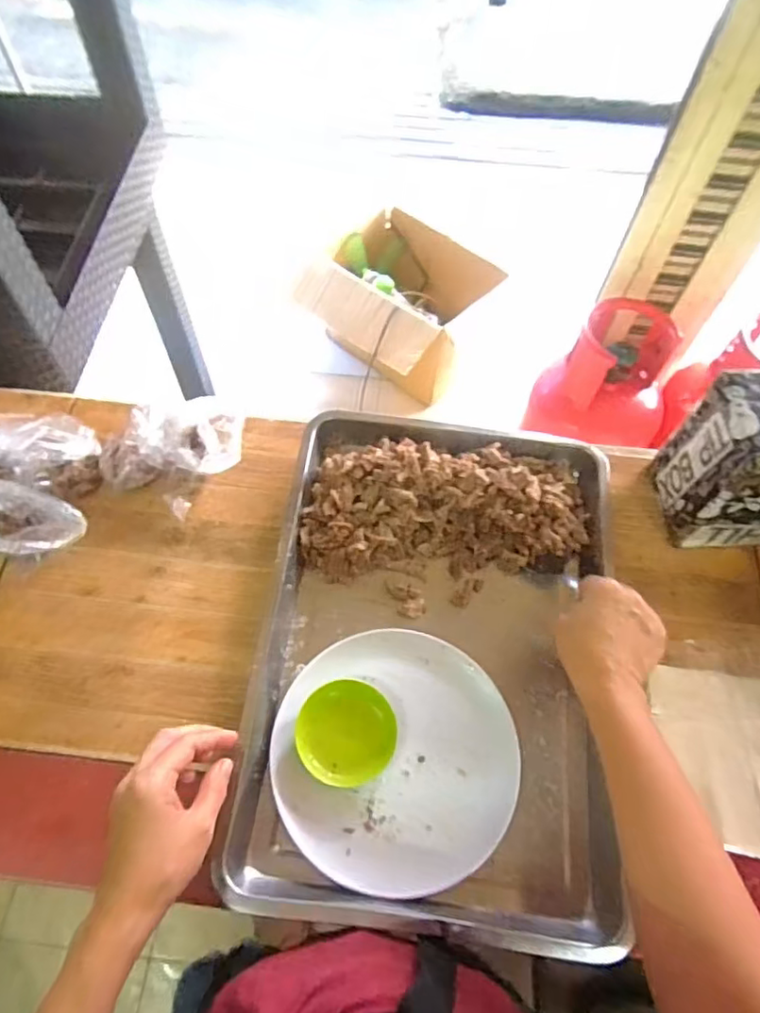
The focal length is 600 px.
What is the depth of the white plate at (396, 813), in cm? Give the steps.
Edges: (395, 628), (395, 900)
Actual size ≈ 25.0 cm
Size in pixels = 900 − 628 = 272 px
Distance from the camera = focal length × actual size ÷ size in pixels = 600 × 25.0 ÷ 272 = 55.1 cm
